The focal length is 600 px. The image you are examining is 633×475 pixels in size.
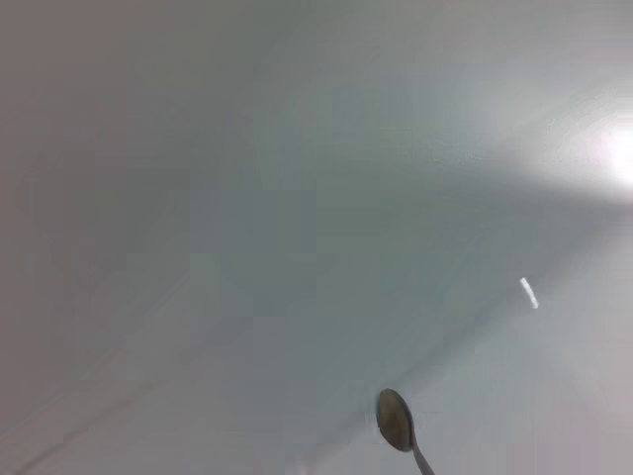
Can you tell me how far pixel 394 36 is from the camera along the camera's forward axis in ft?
1.486

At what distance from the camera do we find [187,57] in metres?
0.367

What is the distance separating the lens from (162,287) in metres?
0.457

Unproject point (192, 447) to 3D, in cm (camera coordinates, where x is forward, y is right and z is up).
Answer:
(62.8, -12.2, -21.5)

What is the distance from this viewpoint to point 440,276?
0.725m

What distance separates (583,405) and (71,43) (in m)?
0.913

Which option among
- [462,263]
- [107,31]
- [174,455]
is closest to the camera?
[107,31]

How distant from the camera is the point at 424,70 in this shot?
19.41 inches

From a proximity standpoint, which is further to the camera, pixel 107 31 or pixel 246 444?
pixel 246 444

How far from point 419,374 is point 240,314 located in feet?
1.260

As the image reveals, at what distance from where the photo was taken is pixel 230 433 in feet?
2.152

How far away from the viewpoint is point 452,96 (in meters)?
0.533

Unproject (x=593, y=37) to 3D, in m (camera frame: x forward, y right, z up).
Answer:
(0.610, 0.285, 0.204)

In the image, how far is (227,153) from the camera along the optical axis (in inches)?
16.46

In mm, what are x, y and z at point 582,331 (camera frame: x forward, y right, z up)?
(921, 412, -138)

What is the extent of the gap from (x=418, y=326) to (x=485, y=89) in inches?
12.76

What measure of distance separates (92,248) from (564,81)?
50.5 cm

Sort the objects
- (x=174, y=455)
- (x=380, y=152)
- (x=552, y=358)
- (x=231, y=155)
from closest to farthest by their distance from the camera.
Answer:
(x=231, y=155), (x=380, y=152), (x=174, y=455), (x=552, y=358)

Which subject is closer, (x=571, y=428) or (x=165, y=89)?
(x=165, y=89)

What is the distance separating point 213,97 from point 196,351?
238mm

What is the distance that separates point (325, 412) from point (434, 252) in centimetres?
24.5

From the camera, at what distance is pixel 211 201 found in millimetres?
432

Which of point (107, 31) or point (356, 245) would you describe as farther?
point (356, 245)
